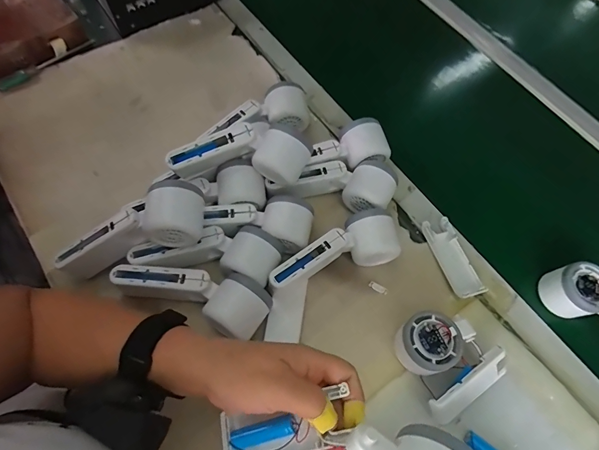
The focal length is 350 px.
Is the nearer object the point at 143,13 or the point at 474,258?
the point at 474,258

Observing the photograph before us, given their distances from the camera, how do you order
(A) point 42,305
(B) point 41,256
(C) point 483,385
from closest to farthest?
(A) point 42,305 → (C) point 483,385 → (B) point 41,256

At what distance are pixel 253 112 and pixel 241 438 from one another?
372mm

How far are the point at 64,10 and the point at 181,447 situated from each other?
576 mm

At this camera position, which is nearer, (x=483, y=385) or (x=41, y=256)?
(x=483, y=385)

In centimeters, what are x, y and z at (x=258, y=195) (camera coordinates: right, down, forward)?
(-5.0, -3.6, 42.7)

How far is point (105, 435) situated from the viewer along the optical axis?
0.242m

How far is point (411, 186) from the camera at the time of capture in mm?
492

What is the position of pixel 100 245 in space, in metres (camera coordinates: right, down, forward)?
(-0.205, 0.021, 0.364)

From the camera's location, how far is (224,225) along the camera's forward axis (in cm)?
40.4

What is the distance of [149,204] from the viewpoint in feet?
1.190

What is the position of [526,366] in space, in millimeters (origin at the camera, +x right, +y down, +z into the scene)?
(254, 158, 395)

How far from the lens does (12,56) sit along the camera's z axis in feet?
1.551

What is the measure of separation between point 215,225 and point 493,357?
0.331 meters

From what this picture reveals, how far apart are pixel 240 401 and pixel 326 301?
20.1 cm

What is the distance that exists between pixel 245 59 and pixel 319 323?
16.41 inches

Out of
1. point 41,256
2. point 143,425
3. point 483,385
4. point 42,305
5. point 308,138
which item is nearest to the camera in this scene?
point 143,425

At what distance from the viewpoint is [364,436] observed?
0.223 m

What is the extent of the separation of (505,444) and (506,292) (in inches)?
6.49

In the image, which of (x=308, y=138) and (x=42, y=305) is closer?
(x=42, y=305)

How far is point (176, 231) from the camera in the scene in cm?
35.2

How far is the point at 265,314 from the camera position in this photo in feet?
1.233

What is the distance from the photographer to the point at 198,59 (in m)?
0.550
